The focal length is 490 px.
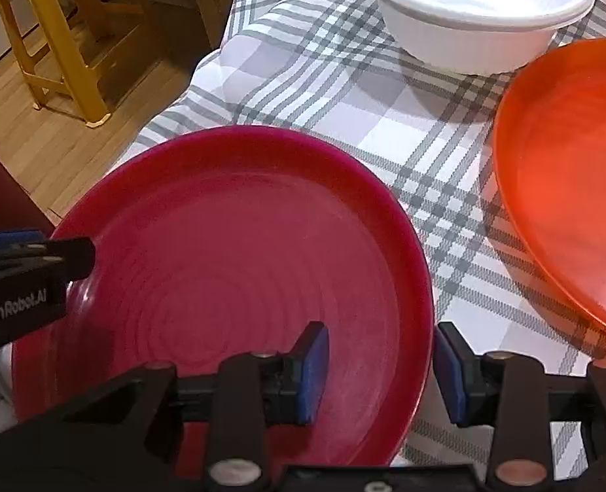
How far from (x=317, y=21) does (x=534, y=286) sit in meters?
0.207

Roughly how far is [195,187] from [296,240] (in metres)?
0.064

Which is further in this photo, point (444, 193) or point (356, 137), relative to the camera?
point (356, 137)

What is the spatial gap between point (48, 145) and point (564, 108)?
4.299ft

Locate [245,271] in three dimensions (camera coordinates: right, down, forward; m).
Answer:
(-0.025, 0.011, 0.213)

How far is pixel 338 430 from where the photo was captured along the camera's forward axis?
0.557 ft

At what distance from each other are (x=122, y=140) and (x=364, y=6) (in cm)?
100.3

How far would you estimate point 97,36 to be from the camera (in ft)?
4.541

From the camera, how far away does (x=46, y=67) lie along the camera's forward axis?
127.4 cm

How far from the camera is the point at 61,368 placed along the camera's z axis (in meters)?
0.208

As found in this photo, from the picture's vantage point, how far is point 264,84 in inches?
10.76

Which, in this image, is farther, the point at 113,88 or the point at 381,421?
the point at 113,88

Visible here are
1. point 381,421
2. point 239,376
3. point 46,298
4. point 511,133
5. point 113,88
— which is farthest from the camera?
point 113,88

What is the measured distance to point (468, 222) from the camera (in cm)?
20.8

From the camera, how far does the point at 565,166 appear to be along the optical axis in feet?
0.685

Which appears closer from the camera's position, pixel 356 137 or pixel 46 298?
pixel 46 298

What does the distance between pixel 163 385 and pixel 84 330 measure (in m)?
0.155

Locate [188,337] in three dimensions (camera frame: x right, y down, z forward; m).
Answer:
(-0.050, 0.039, 0.205)

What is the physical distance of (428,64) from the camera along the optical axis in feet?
0.786

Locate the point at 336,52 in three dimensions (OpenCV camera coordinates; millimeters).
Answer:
(18, -116, 277)

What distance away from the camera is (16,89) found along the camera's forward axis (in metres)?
1.396

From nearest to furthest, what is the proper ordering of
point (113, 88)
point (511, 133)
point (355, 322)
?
point (355, 322)
point (511, 133)
point (113, 88)

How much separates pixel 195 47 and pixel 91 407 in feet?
4.511
